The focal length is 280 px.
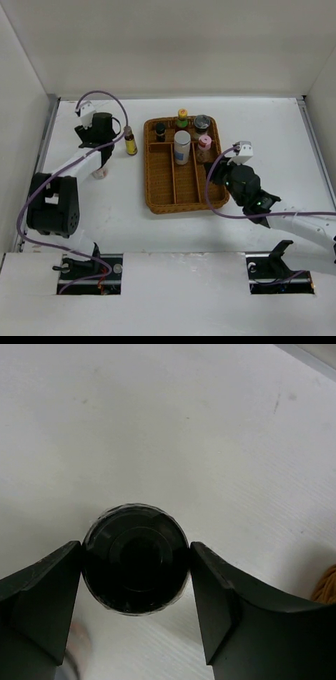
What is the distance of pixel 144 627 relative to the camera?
0.241 m

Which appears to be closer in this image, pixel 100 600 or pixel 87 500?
pixel 100 600

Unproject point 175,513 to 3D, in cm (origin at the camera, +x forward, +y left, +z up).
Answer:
(26.5, -0.7, -0.1)

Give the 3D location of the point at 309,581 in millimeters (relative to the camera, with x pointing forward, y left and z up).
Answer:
(276, -135, -67)

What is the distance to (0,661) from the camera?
0.216ft

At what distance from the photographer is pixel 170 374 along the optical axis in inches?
11.51

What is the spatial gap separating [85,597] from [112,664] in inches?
2.38

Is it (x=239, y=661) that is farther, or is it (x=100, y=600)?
(x=100, y=600)

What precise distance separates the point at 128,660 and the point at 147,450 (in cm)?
19.1

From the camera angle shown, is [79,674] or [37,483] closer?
[79,674]

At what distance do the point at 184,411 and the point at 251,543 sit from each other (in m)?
0.147

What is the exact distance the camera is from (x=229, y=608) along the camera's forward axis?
82 millimetres

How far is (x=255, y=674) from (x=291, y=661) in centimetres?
2.0

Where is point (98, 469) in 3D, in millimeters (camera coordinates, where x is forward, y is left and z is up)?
(260, 66, 40)

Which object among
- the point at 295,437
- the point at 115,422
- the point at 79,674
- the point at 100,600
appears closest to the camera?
the point at 100,600

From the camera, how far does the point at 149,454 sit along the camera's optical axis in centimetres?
27.2

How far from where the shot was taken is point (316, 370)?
0.327m

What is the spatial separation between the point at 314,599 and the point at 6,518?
0.953 ft

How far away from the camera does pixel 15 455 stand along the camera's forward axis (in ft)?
0.818

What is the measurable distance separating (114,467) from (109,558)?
0.147 metres

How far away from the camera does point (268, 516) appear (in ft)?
0.921

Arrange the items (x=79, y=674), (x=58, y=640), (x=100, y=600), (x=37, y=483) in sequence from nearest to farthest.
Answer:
(x=58, y=640) → (x=100, y=600) → (x=79, y=674) → (x=37, y=483)

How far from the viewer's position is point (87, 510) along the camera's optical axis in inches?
9.89
